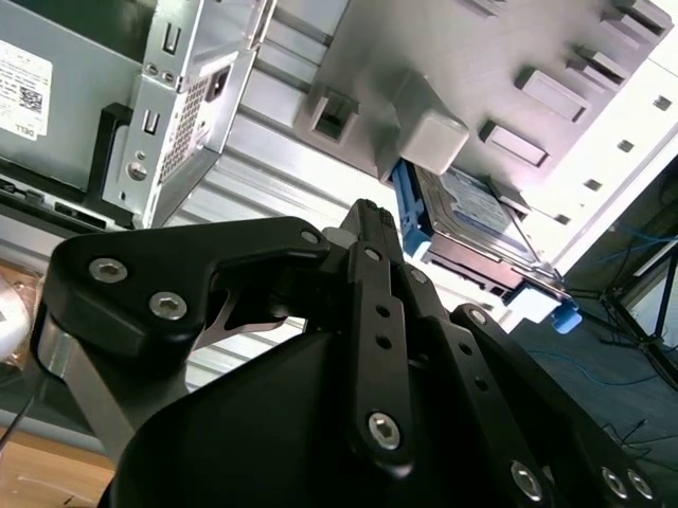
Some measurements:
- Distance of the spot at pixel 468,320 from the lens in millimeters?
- 116 mm.
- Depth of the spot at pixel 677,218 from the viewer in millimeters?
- 1276 mm.
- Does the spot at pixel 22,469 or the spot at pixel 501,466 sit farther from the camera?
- The spot at pixel 22,469.
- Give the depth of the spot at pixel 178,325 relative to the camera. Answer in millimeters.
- 71 mm.
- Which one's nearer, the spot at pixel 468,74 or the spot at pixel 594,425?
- The spot at pixel 594,425.
